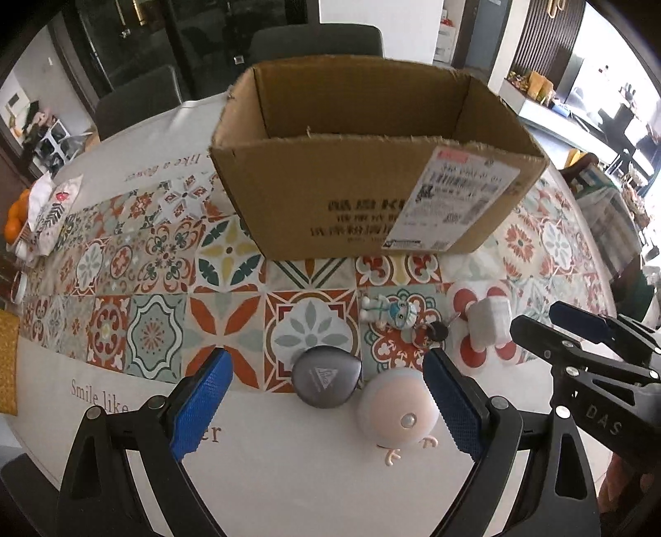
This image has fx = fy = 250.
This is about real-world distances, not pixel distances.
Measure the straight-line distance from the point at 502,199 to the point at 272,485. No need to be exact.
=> About 32 cm
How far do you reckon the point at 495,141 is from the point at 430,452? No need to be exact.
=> About 30 cm
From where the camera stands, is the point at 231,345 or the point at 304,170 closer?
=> The point at 304,170
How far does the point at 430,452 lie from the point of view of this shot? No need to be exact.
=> About 18 cm
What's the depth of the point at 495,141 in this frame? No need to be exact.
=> About 18 cm
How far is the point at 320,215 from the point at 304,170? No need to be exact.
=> About 5 cm
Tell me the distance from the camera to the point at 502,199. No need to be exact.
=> About 16 cm
